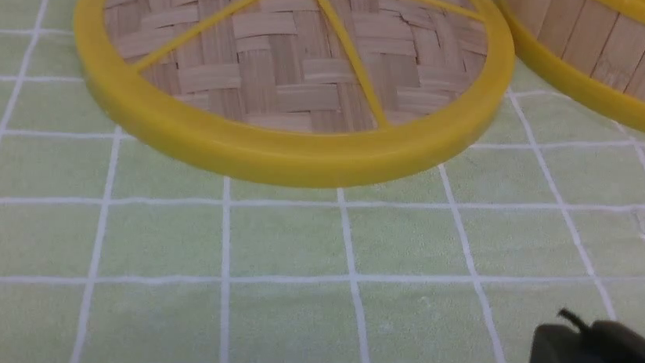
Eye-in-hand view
Based on this photo, what's the distance between point (233, 286) and the lid at (295, 47)? Round it. Use a full sentence. -> The 3D distance between point (233, 286) and the lid at (295, 47) comes to 12 cm.
Based on this photo, what's the distance between point (156, 193) and point (58, 304)? Round it. Tell me briefly. -> The 3D distance between point (156, 193) and point (58, 304) comes to 6 cm.
Based on this photo, what's the distance between point (354, 265) and point (260, 73)? Round it. Tell me briefly. -> The 3D distance between point (354, 265) and point (260, 73) comes to 10 cm.
Based on this photo, what's the distance between point (138, 297) and point (509, 332)? Round it. Tell me briefly. -> The 3D distance between point (138, 297) and point (509, 332) comes to 13 cm.
Work out how far the lid at (295, 47) is from the camera's viewpoint. Round it. Tell me briefly. -> The depth of the lid at (295, 47) is 32 cm.
Depth to point (138, 297), please. Round it. Tell me briefly. -> The depth at point (138, 297) is 25 cm.
Which has the lower depth value, point (58, 304) or point (156, 193)? Use a full sentence. -> Checking point (58, 304) against point (156, 193), the one with less depth is point (58, 304).
is point (260, 73) more distant from the lens than point (509, 332)
Reply YES or NO. -> YES.
